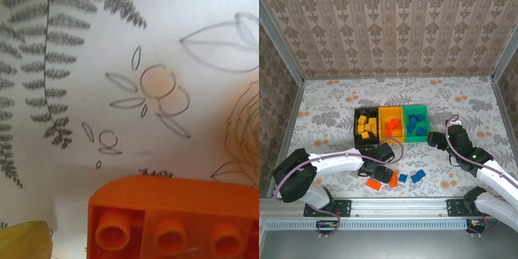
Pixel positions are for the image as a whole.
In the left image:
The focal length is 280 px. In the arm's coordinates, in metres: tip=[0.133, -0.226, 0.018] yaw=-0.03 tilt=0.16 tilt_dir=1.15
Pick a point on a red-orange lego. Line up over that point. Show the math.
Red-orange lego: pixel (190, 240)
Going straight down, the gripper lands at: (175, 231)
Gap right in the picture ≈ 0.003 m
Gap up in the picture ≈ 0.004 m
Picture right, in the arm's axes = (cos(yaw), sin(yaw)) = (cos(-0.03), sin(-0.03)) = (1.000, -0.030)
Picture up, in the arm's axes = (-sin(yaw), cos(yaw)) = (0.030, 1.000)
Move = gap right * picture right + gap up * picture up = 0.003 * (1.000, -0.030) + 0.004 * (0.030, 1.000) = (0.003, 0.004) m
Target = tip + move = (0.133, -0.226) + (0.003, 0.004) = (0.136, -0.222) m
Distance to move = sqrt(0.003^2 + 0.004^2) = 0.005 m
Lined up before moving (within 0.02 m)? 0.005 < 0.02, so yes
